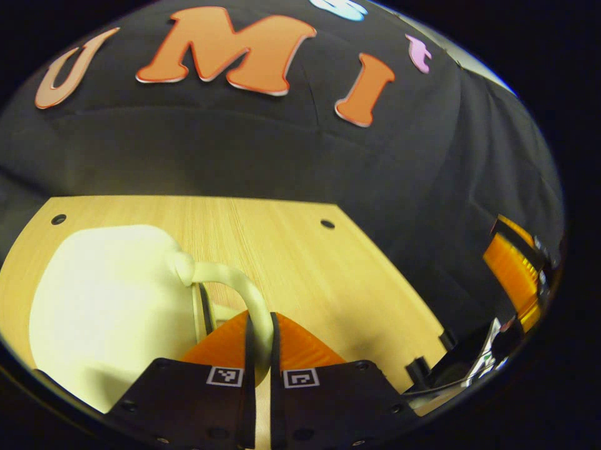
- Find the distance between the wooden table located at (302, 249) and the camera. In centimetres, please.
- about 57.8 cm
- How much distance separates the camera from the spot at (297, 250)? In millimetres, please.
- about 565 mm
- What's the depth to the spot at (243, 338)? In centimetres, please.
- about 9.5 cm
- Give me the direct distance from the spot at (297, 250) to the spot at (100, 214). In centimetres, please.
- about 63.1 cm
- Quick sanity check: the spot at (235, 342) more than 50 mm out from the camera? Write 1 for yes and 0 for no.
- 1
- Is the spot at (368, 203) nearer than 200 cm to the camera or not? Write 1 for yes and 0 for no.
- 1
